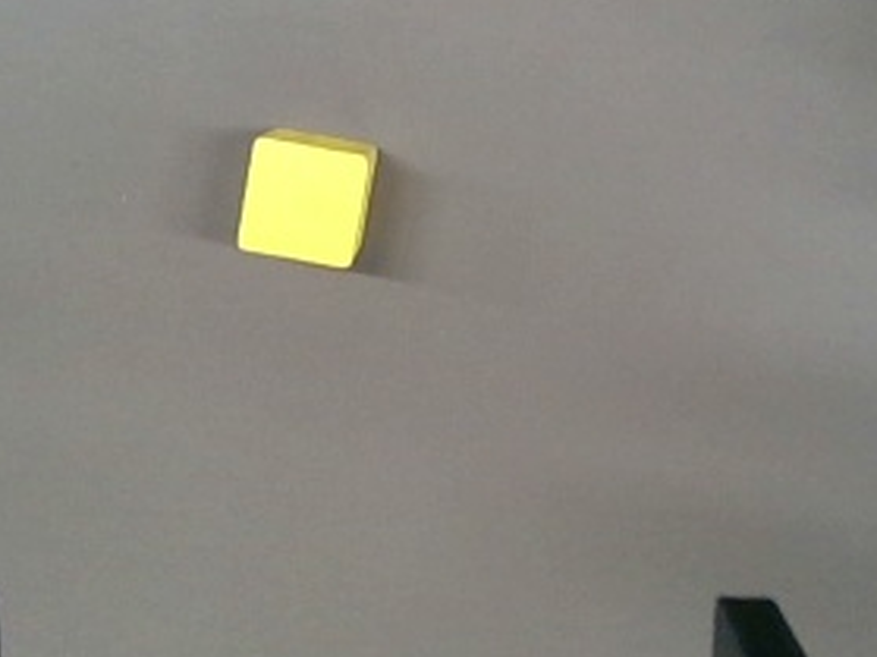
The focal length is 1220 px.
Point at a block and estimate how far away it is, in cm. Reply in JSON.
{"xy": [309, 180], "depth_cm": 51.6}
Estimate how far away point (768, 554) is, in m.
0.585
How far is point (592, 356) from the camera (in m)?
0.575
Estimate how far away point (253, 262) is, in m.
0.574
